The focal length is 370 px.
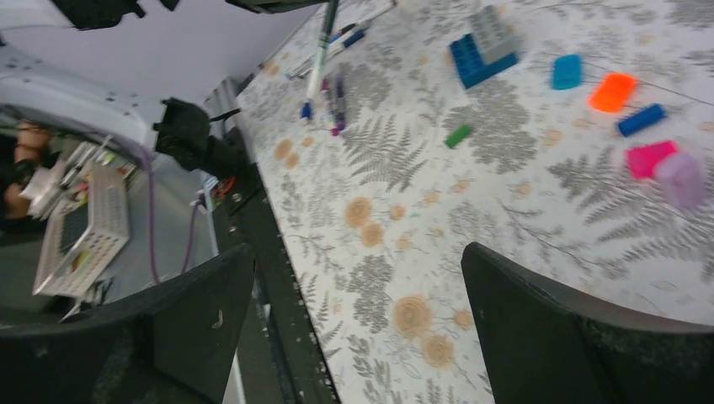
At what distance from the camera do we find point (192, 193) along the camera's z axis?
0.71 m

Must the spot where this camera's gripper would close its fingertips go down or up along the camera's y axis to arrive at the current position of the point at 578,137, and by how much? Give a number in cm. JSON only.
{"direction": "up", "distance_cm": 8.2}

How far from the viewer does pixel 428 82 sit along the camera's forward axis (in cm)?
46.9

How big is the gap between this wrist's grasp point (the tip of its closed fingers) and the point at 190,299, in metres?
0.07

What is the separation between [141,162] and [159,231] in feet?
0.94

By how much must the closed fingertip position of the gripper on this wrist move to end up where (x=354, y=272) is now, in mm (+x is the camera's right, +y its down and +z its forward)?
(-6, 57, 269)

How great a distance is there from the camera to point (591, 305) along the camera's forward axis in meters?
0.08

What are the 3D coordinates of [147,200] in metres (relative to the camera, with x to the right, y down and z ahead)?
(-0.484, -0.013, 0.823)

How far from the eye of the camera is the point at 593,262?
28.8 centimetres

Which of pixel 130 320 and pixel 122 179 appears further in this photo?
pixel 122 179

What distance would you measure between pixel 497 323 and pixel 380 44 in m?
0.53

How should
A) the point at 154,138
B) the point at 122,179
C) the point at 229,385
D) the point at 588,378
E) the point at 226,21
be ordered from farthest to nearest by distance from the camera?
the point at 122,179 > the point at 226,21 > the point at 154,138 > the point at 229,385 > the point at 588,378

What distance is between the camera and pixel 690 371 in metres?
0.05

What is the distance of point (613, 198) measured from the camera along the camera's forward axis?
0.30m

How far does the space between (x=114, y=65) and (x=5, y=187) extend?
0.93m

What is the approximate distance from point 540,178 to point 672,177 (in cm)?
10.1

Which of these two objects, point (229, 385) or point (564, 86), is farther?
point (229, 385)

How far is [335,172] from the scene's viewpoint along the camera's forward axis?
0.50 meters

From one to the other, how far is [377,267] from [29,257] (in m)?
2.68

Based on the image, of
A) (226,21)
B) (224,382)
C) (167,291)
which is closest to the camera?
(167,291)

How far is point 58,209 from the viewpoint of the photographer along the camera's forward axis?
37.45 inches

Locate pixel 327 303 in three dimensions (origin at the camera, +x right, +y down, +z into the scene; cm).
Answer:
(-3.9, 11.3, 42.3)

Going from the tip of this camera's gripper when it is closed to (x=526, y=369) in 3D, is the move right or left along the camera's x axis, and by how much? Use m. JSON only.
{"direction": "right", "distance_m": 0.043}

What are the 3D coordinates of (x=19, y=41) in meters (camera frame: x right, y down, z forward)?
(-0.625, -0.302, 0.664)

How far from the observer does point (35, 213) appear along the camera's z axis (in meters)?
1.25

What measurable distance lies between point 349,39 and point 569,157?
0.41m
